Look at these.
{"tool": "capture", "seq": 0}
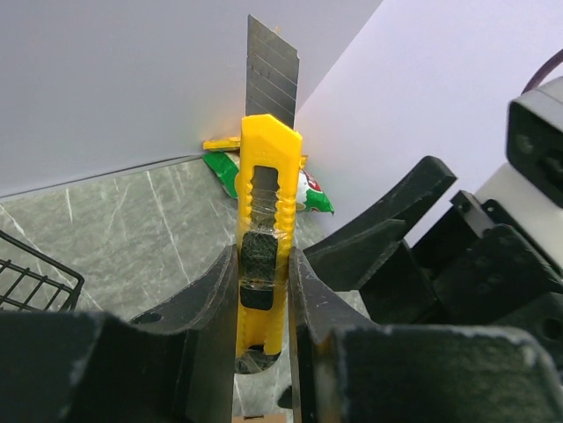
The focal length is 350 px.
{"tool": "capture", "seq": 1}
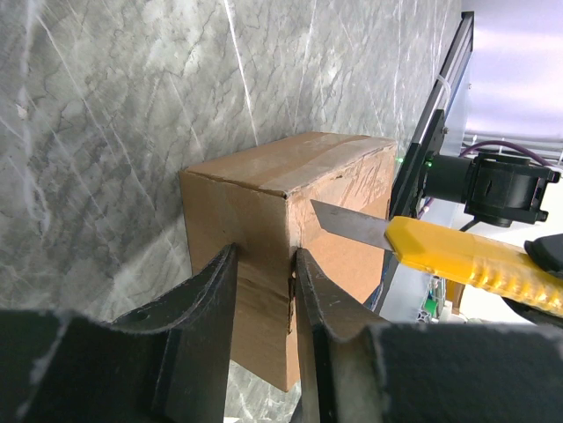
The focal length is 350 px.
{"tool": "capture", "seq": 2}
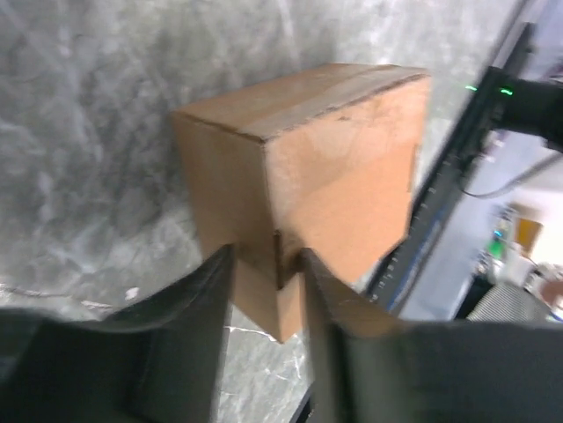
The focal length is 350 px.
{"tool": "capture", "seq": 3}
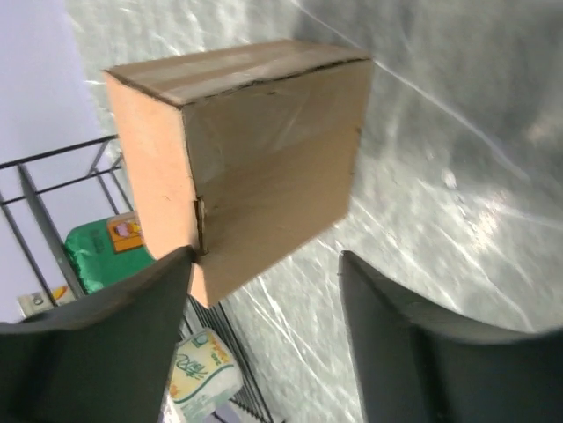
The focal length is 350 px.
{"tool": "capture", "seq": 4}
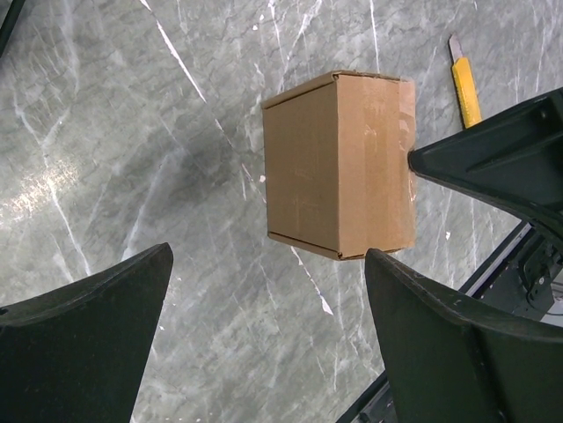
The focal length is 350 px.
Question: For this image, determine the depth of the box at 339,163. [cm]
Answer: 20.1 cm

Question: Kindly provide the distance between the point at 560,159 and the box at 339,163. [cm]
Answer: 11.8 cm

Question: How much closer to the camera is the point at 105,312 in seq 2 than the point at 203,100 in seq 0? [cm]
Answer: 47.7 cm

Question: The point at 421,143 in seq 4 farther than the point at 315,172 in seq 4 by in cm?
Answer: 14.8 cm

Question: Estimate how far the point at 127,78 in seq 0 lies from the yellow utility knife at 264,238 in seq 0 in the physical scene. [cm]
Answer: 44.9 cm

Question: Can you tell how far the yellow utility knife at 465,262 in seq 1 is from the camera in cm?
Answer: 10.9 cm

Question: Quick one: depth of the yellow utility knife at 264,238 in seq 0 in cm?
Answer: 13.6 cm

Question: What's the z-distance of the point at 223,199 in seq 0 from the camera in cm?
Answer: 73.7 cm

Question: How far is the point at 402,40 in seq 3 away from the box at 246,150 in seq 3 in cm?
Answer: 9.2 cm

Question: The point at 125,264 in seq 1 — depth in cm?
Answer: 14.5 cm

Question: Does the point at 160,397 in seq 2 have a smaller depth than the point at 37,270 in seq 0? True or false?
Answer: True

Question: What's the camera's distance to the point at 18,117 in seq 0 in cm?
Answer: 41.8 cm

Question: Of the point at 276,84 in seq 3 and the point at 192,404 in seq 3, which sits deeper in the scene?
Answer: The point at 192,404 in seq 3

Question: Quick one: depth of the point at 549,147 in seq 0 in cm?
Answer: 14.1 cm

